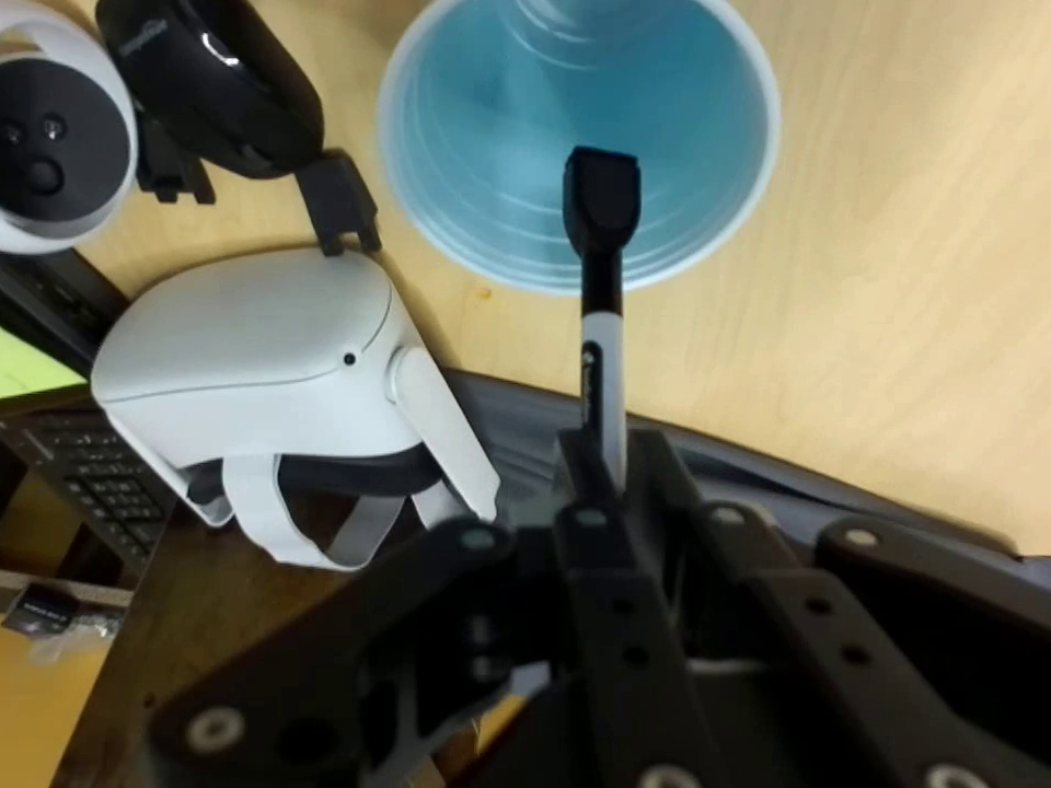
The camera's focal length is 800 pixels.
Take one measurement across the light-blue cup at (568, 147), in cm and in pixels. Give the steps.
Real size ≈ 9.6 cm
Endpoints: (380, 147), (777, 147)
Apparent size = 777 − 380 = 397 px
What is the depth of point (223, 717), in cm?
8.6
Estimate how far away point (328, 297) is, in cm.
36.4
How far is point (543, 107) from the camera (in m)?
0.255
